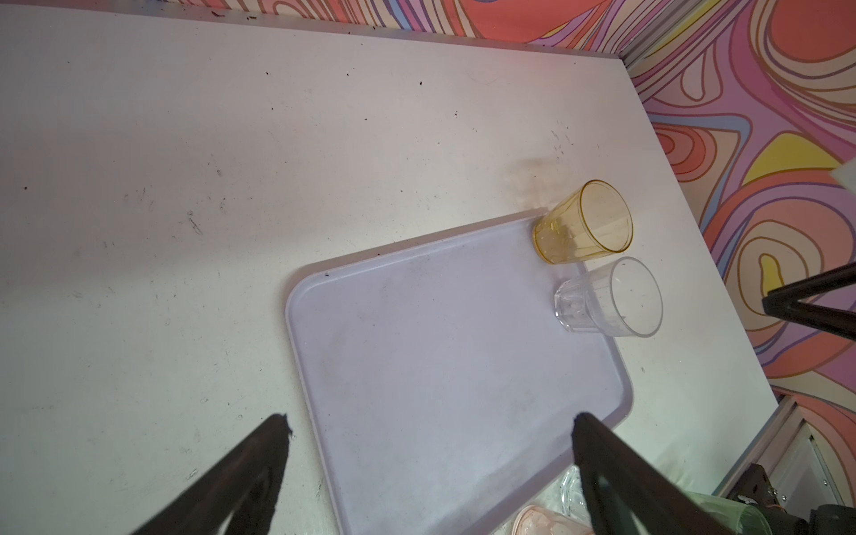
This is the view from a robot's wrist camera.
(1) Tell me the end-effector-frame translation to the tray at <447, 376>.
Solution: Right 0.021 m, down 0.153 m, forward 0.169 m.
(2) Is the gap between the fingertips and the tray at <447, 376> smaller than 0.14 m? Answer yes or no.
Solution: No.
